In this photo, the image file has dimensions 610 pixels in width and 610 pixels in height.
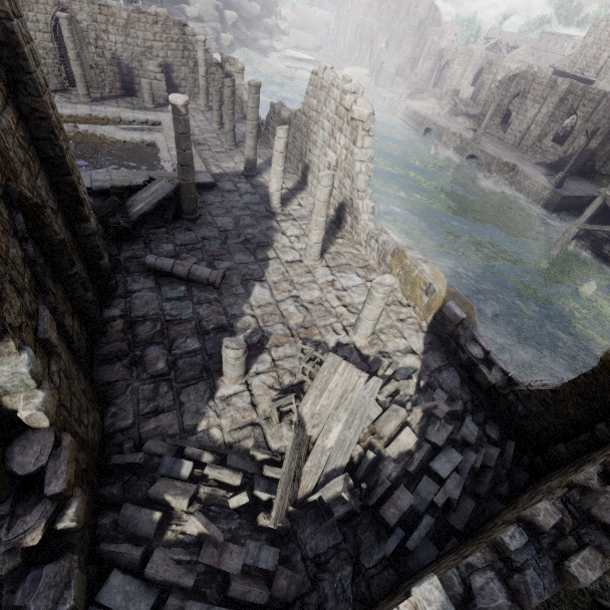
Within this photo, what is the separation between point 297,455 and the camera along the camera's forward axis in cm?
651

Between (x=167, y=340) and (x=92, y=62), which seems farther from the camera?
(x=92, y=62)

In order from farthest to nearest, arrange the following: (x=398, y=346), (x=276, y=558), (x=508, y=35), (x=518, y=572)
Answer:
(x=508, y=35), (x=398, y=346), (x=276, y=558), (x=518, y=572)

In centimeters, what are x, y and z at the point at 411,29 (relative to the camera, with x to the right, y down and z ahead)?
(2119, -5452, 6272)

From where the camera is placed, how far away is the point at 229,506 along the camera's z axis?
5.64 meters

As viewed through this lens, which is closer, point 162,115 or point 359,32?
point 162,115

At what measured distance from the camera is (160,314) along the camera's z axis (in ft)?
29.0

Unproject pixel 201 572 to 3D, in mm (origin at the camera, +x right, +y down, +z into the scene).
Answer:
(-1533, 3956, 4813)

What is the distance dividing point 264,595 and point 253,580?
0.84 ft

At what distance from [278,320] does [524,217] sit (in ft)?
86.1

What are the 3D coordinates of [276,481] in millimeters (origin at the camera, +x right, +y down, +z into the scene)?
(-558, 3462, 6355)

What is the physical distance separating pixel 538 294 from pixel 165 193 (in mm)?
20389

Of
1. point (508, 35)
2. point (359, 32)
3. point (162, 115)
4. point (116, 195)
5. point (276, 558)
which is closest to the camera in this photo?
point (276, 558)

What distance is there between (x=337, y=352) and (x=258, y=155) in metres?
13.8

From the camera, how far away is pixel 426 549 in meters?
5.89

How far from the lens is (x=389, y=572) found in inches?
226

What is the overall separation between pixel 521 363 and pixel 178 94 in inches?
657

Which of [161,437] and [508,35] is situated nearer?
[161,437]

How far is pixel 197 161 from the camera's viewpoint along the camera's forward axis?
1562 centimetres

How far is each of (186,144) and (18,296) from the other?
27.5 ft

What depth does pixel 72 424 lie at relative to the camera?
482cm

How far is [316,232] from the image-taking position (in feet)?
35.0

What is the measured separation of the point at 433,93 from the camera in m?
49.2
